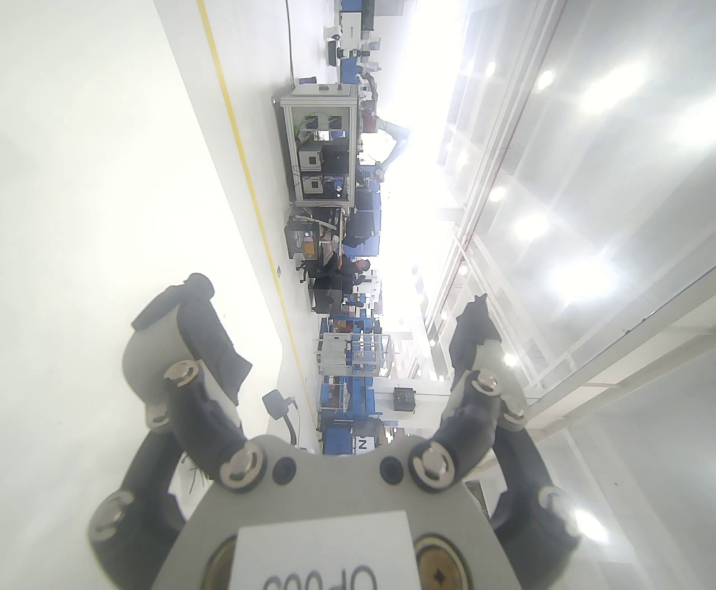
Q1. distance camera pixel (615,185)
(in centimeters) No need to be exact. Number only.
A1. 314

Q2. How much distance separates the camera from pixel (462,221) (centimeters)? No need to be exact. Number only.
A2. 614

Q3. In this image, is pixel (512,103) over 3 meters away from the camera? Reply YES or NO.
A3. YES

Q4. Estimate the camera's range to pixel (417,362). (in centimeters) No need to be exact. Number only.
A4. 730

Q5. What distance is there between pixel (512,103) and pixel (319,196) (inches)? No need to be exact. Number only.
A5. 164

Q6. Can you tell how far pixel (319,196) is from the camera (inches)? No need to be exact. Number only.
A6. 137

